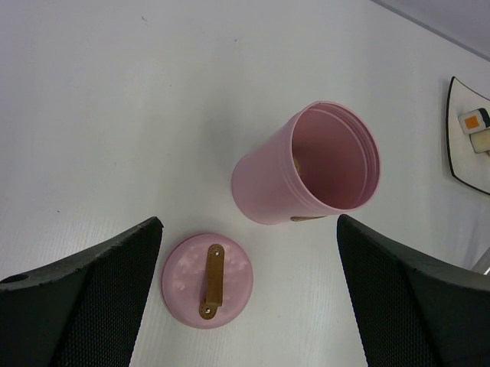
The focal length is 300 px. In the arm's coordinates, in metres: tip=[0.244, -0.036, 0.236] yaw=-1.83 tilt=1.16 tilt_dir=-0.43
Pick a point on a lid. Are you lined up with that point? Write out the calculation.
Lid: pixel (193, 260)
Spot straight below the gripper: (181, 244)
Error right in the image ≈ 0.013 m
Error up in the image ≈ -0.018 m
Image right, in the arm's axes = (cos(yaw), sin(yaw)) = (cos(-1.83), sin(-1.83)) = (-0.256, -0.967)
Image up, in the arm's axes = (-sin(yaw), cos(yaw)) = (0.967, -0.256)
Move = error right × image right + error up × image up = 0.013 × (-0.256, -0.967) + (-0.018) × (0.967, -0.256) = (-0.021, -0.008) m
Goal = tip + move = (0.244, -0.036) + (-0.021, -0.008) = (0.223, -0.044) m
Distance to move = √((-0.021)² + (-0.008)²) = 0.022 m
Lined up (within 0.02 m)? 0.022 ≥ 0.02, so no
